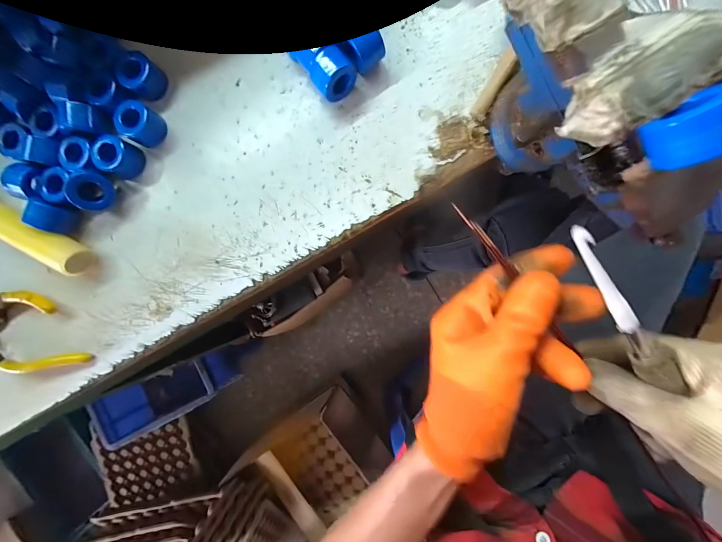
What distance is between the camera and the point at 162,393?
0.879 meters

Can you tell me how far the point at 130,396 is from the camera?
82.1 centimetres

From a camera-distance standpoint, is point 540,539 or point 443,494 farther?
point 540,539

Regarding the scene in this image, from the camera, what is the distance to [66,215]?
23.2 cm

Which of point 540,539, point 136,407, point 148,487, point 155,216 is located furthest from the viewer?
point 148,487

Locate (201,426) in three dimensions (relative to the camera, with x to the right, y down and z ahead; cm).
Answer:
(-48.8, 47.5, 92.9)

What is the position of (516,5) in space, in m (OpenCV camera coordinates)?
(0.071, -0.120, 0.137)

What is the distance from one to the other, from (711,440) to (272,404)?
1081mm

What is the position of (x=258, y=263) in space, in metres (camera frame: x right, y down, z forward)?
(-0.075, -0.005, 0.222)

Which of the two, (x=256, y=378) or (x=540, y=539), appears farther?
(x=256, y=378)

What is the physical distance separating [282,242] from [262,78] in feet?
0.415

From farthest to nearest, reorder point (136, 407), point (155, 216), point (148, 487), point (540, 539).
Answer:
point (148, 487) > point (136, 407) > point (540, 539) > point (155, 216)

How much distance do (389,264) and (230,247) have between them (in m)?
0.732

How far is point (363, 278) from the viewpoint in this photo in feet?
3.096

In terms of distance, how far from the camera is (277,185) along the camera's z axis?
0.729ft

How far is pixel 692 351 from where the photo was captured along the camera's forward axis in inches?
7.42

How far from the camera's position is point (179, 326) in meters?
0.230

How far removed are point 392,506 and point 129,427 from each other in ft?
2.963

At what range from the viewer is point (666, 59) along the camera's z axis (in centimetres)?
11.6

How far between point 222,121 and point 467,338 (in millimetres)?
247

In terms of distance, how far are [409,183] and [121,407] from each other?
3.206ft

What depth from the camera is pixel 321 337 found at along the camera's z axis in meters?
0.957
